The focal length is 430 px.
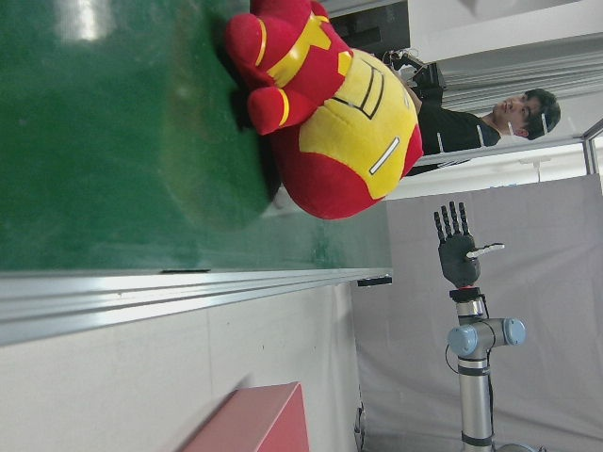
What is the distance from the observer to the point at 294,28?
301 mm

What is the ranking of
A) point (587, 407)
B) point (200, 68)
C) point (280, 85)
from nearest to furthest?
point (200, 68), point (280, 85), point (587, 407)

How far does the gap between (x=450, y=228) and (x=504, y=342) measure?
388 mm

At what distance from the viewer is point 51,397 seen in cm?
36.5

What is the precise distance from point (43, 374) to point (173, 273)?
0.244 metres

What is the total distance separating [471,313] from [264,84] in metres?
1.170

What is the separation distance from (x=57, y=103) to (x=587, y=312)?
1.801 metres

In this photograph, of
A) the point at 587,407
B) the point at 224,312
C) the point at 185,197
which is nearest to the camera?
the point at 185,197

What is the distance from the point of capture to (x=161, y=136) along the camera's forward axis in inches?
8.04

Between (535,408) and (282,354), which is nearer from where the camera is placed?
(282,354)

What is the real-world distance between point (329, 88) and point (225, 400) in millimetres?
518

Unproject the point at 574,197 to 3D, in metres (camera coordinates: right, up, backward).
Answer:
(1.002, 0.106, -1.602)

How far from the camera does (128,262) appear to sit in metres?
0.173

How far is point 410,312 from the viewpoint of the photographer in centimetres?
171.5

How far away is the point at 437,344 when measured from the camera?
1.676m

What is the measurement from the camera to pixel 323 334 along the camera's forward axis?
1283 mm

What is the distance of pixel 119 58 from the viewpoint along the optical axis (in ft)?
0.591

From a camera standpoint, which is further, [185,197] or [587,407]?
[587,407]

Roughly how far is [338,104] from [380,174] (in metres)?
0.067

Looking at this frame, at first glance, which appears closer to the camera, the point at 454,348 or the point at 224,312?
the point at 224,312

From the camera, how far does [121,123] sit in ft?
0.580

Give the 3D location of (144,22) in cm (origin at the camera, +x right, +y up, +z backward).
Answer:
(-7.3, 9.4, -20.1)

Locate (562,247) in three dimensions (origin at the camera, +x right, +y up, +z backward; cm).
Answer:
(95.0, -7.8, -159.1)
